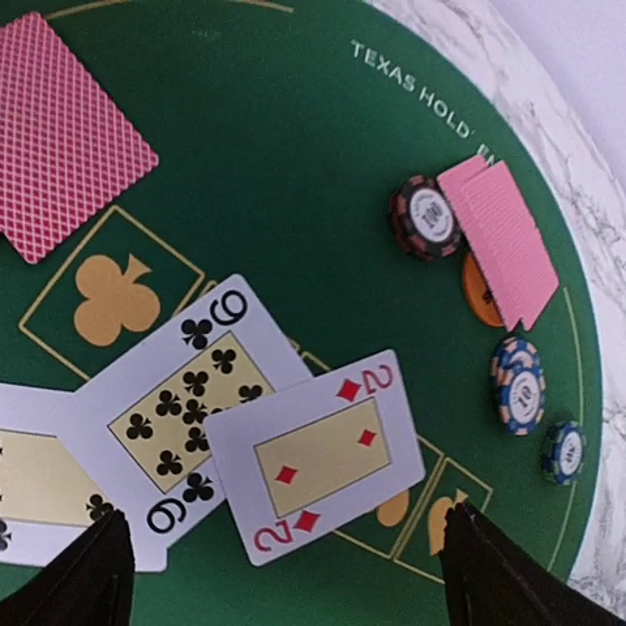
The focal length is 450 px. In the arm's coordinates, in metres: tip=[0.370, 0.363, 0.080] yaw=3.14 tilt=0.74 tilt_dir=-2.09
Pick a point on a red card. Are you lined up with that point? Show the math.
Red card: pixel (39, 142)
Going straight down, the gripper lands at: (214, 483)
Gap right in the picture ≈ -0.070 m
Gap up in the picture ≈ 0.119 m
Picture right, in the arm's axes = (cos(yaw), sin(yaw)) = (cos(3.14), sin(3.14)) = (-1.000, 0.002)
Picture up, in the arm's axes = (-sin(yaw), cos(yaw)) = (-0.002, -1.000)
Move = gap right × picture right + gap up × picture up = -0.070 × (-1.000, 0.002) + 0.119 × (-0.002, -1.000) = (0.070, -0.119) m
Target = tip + move = (0.370, 0.363) + (0.070, -0.119) = (0.440, 0.244) m
Length of the move = √(0.070² + (-0.119)²) = 0.138 m
Lined up (within 0.02 m)? 0.138 ≥ 0.02, so no
